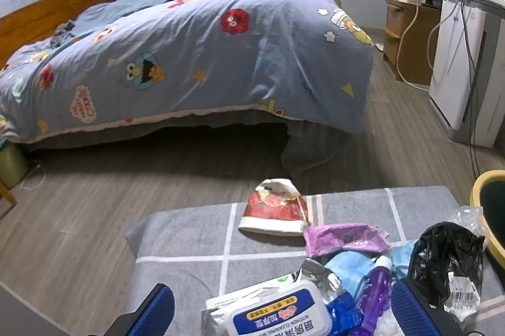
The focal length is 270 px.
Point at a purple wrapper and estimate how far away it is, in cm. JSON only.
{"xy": [328, 238], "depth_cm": 34.3}
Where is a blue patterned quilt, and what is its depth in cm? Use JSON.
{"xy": [253, 39], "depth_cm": 58.5}
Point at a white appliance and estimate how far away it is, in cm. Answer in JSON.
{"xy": [450, 86], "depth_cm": 90.4}
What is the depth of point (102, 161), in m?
0.97
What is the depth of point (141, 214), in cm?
74.5
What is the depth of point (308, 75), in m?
0.60
